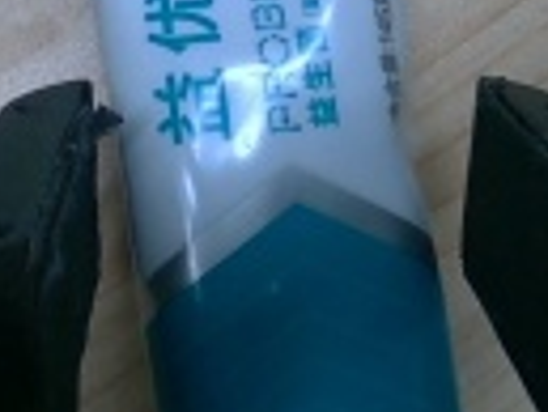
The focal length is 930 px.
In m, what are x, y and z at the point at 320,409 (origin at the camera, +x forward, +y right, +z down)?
(0.085, 0.004, 0.018)

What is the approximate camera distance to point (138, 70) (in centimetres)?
8.6

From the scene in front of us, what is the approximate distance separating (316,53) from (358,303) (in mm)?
23

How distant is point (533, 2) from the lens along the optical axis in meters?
0.12

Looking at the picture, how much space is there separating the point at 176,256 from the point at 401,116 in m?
0.03

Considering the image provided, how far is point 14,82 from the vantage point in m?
0.12

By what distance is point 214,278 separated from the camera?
0.09m

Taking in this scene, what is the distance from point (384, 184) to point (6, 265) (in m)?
0.04

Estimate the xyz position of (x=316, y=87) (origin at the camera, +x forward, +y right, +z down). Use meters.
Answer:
(0.087, 0.004, -0.011)

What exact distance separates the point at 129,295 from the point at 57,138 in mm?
26

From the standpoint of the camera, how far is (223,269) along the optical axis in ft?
0.28

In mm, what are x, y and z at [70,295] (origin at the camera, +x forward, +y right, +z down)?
(82, -18, 8)

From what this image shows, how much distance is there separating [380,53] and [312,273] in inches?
0.87

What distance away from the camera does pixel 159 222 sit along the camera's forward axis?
87mm

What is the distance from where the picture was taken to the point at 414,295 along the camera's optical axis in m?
0.09

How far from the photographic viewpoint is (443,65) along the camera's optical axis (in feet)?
0.40

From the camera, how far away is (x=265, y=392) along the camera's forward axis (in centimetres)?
8.5

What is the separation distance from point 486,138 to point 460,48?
3.4 centimetres
